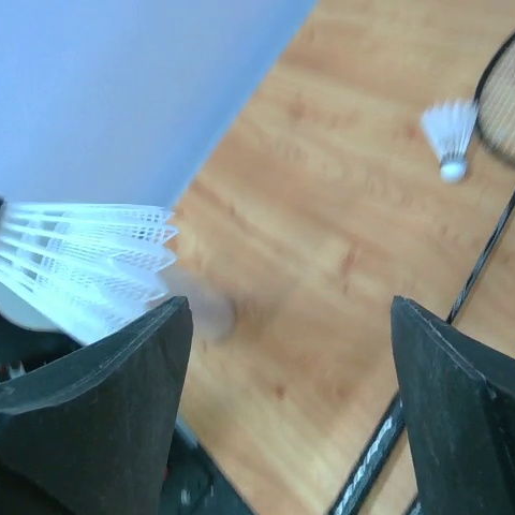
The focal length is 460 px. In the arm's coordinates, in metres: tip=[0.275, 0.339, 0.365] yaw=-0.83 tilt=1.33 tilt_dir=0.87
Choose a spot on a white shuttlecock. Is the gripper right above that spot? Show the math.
White shuttlecock: pixel (447, 120)
Where the gripper would land: (465, 409)
Error right in the picture ≈ 0.034 m (as if seen from straight overhead; perspective puts the point's pixel left of the landing spot)
Error up in the picture ≈ 0.300 m
Picture right, in the arm's axes = (cos(yaw), sin(yaw)) = (cos(-0.83), sin(-0.83)) = (0.675, -0.738)
Picture up, in the arm's axes = (-sin(yaw), cos(yaw)) = (0.738, 0.675)
Move = error right * picture right + error up * picture up = 0.034 * (0.675, -0.738) + 0.300 * (0.738, 0.675) = (0.244, 0.177) m
Goal = tip + move = (0.275, 0.339) + (0.244, 0.177) = (0.519, 0.516) m
Distance to move = sqrt(0.244^2 + 0.177^2) = 0.301 m
Lined up (within 0.02 m)? 0.301 >= 0.02, so no
